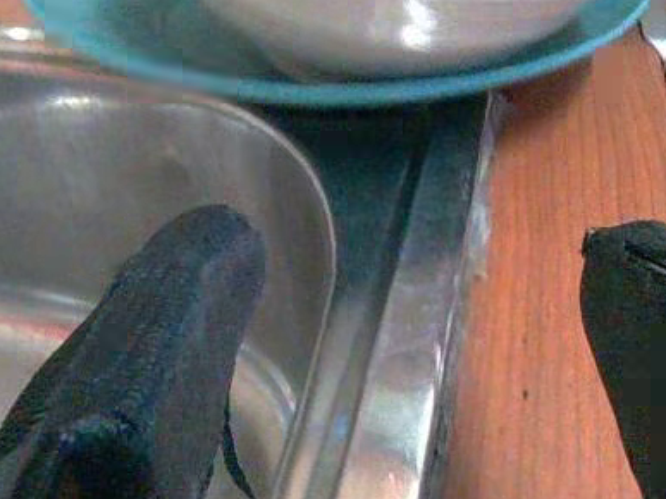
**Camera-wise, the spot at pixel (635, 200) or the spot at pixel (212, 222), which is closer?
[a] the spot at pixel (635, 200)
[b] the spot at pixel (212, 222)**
b

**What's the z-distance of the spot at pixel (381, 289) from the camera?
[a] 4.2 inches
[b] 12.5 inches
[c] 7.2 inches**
c

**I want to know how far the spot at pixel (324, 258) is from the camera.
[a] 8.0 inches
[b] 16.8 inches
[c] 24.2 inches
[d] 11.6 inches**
a

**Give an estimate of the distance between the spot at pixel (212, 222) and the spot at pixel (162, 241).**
0.3 inches

